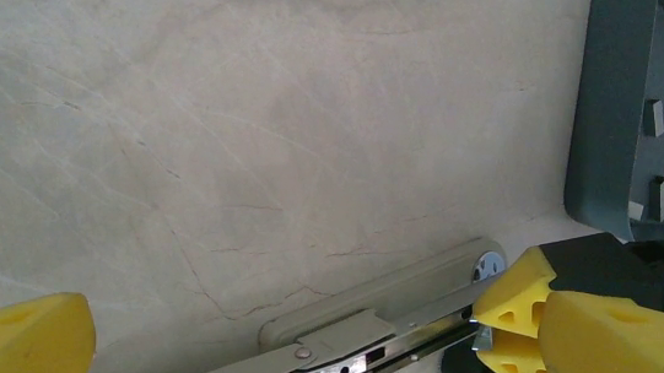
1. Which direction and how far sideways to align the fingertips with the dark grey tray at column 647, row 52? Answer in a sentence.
For the fingers to line up with the dark grey tray at column 647, row 52, the hand should shift 7.7 inches right.
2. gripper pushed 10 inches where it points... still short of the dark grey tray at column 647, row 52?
no
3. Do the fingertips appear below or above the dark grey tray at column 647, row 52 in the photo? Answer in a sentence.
In the photo, the fingertips are below the dark grey tray at column 647, row 52.
